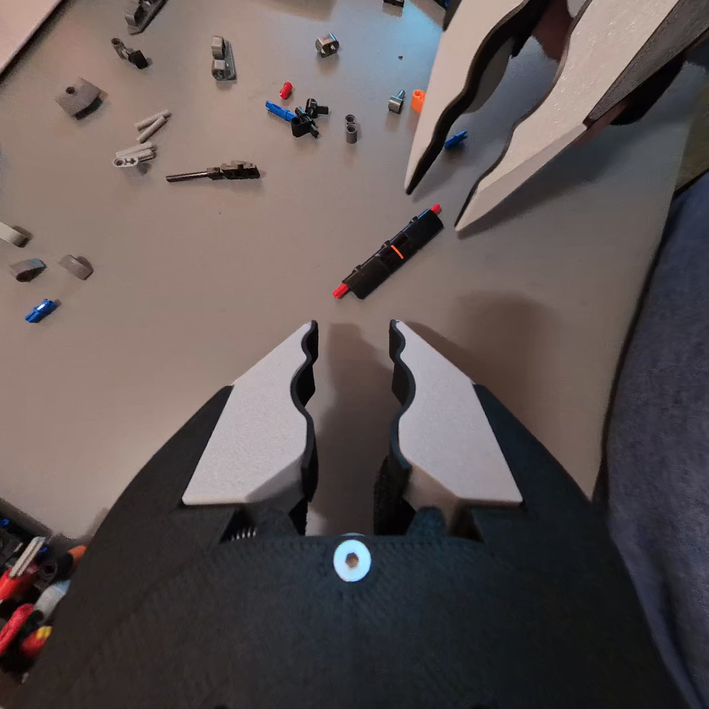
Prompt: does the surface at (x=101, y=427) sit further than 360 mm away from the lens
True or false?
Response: false

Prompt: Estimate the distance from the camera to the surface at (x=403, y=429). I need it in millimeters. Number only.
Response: 78

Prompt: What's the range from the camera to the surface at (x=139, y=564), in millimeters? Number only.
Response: 52

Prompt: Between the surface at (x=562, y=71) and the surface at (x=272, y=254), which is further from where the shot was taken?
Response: surface at (x=272, y=254)

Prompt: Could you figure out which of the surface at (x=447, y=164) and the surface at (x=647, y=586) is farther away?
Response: surface at (x=447, y=164)

